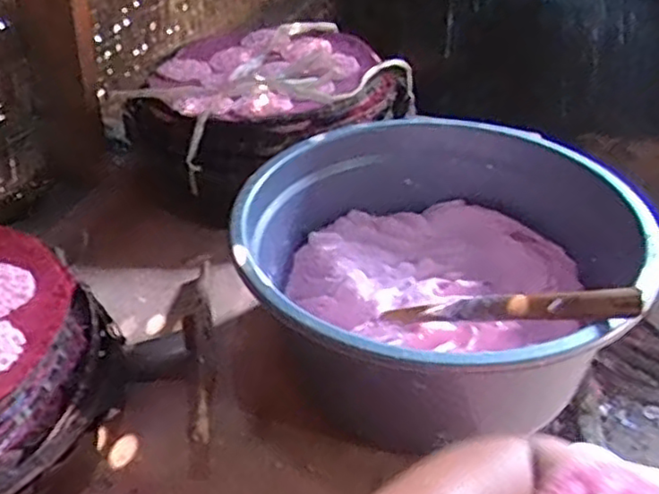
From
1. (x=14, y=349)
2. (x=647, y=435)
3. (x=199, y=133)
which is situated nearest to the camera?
(x=14, y=349)

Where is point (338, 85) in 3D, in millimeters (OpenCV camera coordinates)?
(13, -240, 1040)

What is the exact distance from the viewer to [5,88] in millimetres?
1079

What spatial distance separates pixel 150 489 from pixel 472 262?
427 millimetres

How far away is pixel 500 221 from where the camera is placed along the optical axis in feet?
2.821

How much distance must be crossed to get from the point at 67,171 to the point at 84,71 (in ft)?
0.622

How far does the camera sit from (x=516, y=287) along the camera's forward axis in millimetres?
791

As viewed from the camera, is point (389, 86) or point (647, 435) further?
point (647, 435)

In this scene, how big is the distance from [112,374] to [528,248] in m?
0.490

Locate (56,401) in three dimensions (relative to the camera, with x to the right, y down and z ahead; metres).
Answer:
(-0.259, 0.147, 0.661)

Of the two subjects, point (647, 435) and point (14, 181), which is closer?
point (14, 181)

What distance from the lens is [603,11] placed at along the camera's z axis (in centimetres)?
191.1

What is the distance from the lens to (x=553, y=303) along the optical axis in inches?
23.92

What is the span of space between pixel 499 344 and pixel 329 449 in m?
0.197

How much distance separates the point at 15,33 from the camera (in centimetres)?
106.9

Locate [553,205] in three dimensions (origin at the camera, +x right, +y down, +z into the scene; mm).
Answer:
(263, -49, 823)

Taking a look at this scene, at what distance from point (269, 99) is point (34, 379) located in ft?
1.756

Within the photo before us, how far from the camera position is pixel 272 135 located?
958 mm

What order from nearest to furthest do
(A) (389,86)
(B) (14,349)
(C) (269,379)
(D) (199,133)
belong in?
(B) (14,349), (C) (269,379), (D) (199,133), (A) (389,86)

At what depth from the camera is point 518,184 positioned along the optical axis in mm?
841

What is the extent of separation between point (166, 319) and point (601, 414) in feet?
4.799

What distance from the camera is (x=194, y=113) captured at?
96.0cm

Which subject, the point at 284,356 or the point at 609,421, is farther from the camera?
the point at 609,421
